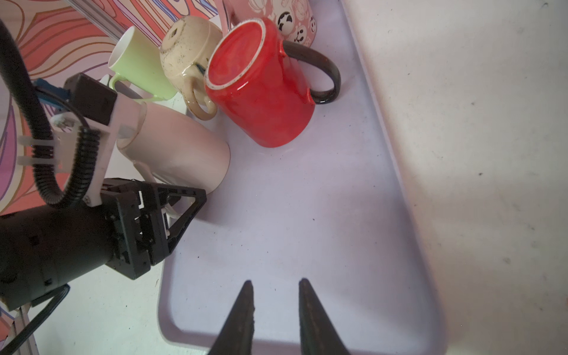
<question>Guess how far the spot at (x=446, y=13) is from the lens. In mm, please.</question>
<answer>176 mm</answer>
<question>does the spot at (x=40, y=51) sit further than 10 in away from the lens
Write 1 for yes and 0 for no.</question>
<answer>1</answer>
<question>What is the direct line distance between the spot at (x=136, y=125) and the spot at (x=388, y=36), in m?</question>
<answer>0.255 m</answer>
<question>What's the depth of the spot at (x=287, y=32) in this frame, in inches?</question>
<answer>8.8 in</answer>
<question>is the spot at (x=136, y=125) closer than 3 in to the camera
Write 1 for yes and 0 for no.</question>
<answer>0</answer>
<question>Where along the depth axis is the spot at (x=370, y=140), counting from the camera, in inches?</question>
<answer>6.8 in</answer>
